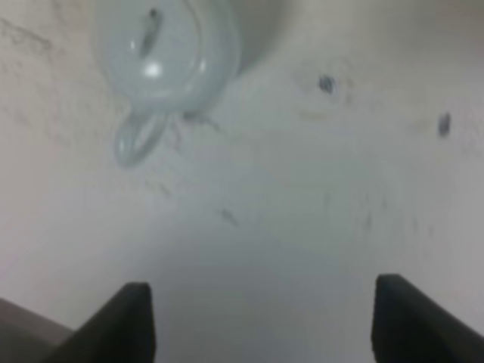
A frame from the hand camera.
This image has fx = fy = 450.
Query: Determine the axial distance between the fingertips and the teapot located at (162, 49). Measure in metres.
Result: 0.110 metres more.
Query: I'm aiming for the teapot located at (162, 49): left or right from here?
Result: Left.
